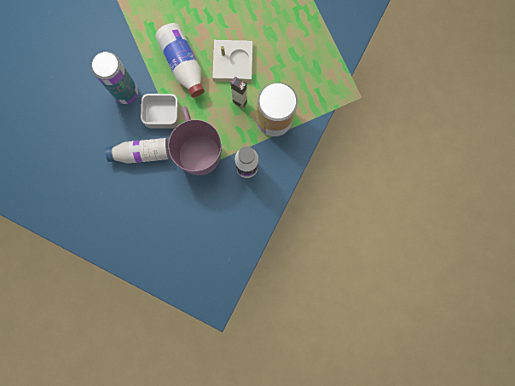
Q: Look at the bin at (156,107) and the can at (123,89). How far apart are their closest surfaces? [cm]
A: 2.1 cm
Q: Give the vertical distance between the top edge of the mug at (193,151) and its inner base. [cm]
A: 7.8 cm
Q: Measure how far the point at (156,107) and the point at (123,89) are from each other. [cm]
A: 8.6 cm
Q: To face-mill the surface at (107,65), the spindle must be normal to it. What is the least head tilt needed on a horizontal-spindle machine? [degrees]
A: 90°
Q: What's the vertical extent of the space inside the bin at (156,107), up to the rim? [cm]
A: 2.6 cm
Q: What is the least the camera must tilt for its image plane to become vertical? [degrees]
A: 82°
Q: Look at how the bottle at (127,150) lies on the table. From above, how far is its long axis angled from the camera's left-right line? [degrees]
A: 6°
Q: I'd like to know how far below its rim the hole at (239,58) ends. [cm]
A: 0.9 cm
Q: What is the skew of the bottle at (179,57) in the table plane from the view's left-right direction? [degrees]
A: 64°
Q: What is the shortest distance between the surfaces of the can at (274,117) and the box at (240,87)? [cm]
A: 3.1 cm
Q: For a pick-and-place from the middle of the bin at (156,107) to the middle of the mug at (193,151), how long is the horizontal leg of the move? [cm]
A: 12.0 cm
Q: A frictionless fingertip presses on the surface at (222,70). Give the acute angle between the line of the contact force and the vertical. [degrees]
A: 0°
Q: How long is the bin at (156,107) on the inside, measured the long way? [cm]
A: 6.6 cm
